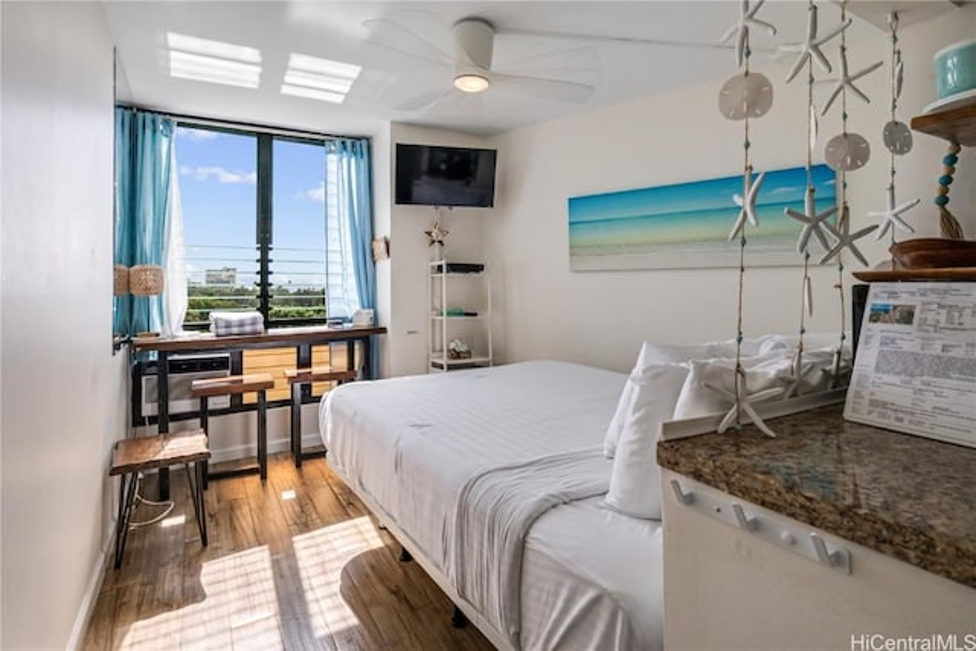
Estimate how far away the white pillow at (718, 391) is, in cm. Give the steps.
Edge pixels: (680, 391), (789, 374)
Real size ~ 20.7 cm
Apparent size = sqrt((789 - 680)**2 + (391 - 374)**2) = 110 px
Focal length ~ 520 px
Depth = focal length * real size / apparent size = 520 * 20.7 / 110 = 97.9 cm
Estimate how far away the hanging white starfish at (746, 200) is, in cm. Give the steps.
Edge pixels: (749, 170), (739, 236)
Real size ~ 10.6 cm
Apparent size = sqrt((749 - 739)**2 + (236 - 170)**2) = 67 px
Depth = focal length * real size / apparent size = 520 * 10.6 / 67 = 82.3 cm
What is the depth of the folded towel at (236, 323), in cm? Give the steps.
Edge pixels: (209, 324), (264, 323)
Real size ~ 39.8 cm
Apparent size = sqrt((264 - 209)**2 + (324 - 323)**2) = 55 px
Depth = focal length * real size / apparent size = 520 * 39.8 / 55 = 376.3 cm
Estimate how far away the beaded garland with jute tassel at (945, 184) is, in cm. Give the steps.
Edge pixels: (951, 142), (955, 239)
Real size ~ 24.6 cm
Apparent size = sqrt((955 - 951)**2 + (239 - 142)**2) = 97 px
Depth = focal length * real size / apparent size = 520 * 24.6 / 97 = 131.9 cm
